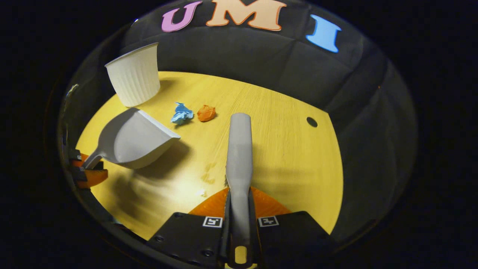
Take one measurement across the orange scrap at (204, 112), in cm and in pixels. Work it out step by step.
Actual size ≈ 6.1 cm
Opposite edges: (196, 114), (215, 111)
Size in pixels = √((215 − 196)² + (114 − 111)²) = 19 px
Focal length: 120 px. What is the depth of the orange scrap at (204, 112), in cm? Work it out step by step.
Distance = focal length × actual size / size in pixels = 120 × 6.1 / 19 = 38.5 cm
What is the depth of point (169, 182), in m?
0.23
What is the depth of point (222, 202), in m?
0.10
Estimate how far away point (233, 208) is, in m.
0.10
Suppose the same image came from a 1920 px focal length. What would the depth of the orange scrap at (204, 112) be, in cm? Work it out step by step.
Distance = focal length × actual size / size in pixels = 1920 × 6.1 / 19 = 616.4 cm
